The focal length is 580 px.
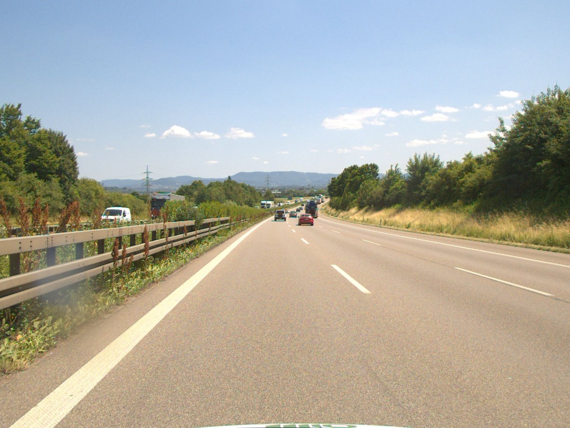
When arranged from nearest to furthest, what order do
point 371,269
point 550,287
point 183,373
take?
point 183,373 → point 550,287 → point 371,269

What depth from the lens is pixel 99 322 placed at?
25.8 feet

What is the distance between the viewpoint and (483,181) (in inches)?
1949

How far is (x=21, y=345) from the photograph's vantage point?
5.99m

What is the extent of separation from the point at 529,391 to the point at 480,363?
898 millimetres

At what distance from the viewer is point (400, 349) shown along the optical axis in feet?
21.8

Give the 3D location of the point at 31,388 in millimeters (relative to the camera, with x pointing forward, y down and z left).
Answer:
(4979, 1440, 2197)

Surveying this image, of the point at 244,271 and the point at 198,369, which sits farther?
the point at 244,271

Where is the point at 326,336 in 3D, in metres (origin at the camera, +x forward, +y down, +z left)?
(7.29, 1.48, -0.53)

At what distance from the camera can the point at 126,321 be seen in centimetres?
808

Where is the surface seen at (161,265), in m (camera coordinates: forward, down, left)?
(14.05, 1.21, 3.01)

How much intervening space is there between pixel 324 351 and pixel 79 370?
263 centimetres

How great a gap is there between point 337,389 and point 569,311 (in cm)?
622

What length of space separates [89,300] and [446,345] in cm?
519

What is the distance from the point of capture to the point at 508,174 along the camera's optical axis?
49.5 meters

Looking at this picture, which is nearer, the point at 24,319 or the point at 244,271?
the point at 24,319

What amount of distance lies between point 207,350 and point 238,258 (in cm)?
1276

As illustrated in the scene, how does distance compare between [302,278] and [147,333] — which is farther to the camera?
[302,278]

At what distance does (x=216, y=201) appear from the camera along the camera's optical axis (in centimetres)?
3415

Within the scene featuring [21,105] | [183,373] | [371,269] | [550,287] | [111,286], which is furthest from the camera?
[21,105]

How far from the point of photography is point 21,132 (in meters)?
63.8

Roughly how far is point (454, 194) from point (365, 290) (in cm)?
5685

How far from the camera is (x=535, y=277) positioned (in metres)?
14.9
